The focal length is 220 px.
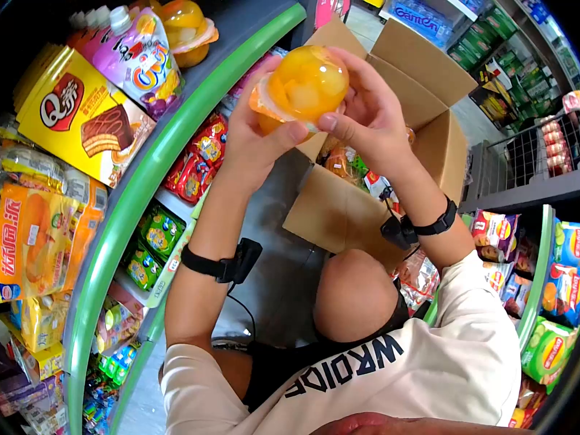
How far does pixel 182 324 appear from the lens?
24.8cm

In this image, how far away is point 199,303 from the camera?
25.9 cm

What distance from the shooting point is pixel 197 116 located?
0.885ft

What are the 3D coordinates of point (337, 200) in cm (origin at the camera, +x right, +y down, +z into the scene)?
(10.2, -3.5, 46.7)

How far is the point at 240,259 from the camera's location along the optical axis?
0.311 meters

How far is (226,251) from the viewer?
278mm

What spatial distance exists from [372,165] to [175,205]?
0.401m

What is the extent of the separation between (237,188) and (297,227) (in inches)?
10.73

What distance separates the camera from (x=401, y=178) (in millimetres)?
227

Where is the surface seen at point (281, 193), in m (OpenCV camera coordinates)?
(-0.029, -0.076, 0.717)

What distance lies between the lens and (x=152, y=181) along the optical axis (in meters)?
0.254

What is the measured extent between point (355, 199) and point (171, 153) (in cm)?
36.3

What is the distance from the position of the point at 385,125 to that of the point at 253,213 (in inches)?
21.91

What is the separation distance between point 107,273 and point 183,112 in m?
0.254

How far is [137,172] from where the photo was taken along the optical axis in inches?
9.27

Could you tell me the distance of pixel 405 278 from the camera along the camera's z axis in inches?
24.96

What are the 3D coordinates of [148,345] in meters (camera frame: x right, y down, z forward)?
(-0.407, 0.382, 0.477)
